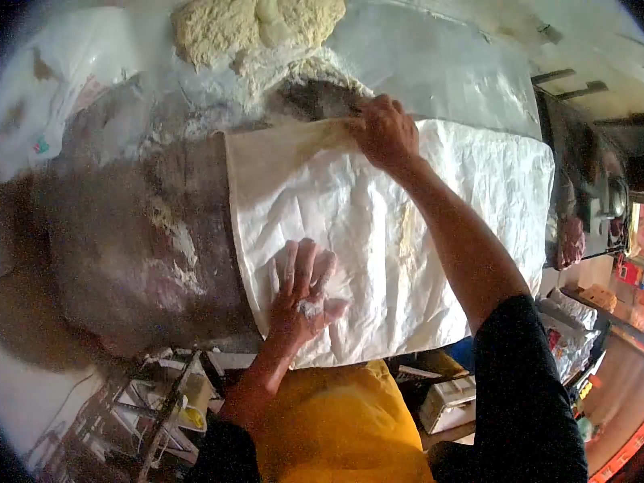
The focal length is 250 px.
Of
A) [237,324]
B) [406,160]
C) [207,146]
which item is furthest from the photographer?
[237,324]

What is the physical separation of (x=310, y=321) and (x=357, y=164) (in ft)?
0.90

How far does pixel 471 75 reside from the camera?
398mm

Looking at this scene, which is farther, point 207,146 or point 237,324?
point 237,324

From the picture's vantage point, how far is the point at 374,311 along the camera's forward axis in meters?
0.45

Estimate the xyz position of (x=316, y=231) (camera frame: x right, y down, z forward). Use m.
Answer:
(-0.010, -0.017, 0.424)

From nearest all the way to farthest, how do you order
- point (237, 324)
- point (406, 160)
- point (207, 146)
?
point (406, 160) < point (207, 146) < point (237, 324)

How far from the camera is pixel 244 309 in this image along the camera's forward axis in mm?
423

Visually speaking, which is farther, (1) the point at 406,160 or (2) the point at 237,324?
(2) the point at 237,324

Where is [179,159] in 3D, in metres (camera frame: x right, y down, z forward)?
(-0.261, -0.149, 0.379)

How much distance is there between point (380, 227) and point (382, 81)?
0.934ft

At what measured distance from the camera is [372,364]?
579 mm

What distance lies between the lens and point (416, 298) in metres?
0.45

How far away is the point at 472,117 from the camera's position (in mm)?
420

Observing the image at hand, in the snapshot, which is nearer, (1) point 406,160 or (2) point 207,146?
(1) point 406,160

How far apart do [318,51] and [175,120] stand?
29.4 cm

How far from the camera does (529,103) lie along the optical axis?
0.40 metres

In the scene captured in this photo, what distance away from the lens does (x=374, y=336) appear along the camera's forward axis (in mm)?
463

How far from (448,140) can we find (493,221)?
20.3 centimetres

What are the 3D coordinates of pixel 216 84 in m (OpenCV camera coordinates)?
(-0.198, -0.291, 0.360)

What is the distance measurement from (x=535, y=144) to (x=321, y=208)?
1.886 feet

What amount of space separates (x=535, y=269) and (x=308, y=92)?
693 millimetres

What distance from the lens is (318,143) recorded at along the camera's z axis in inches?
15.43
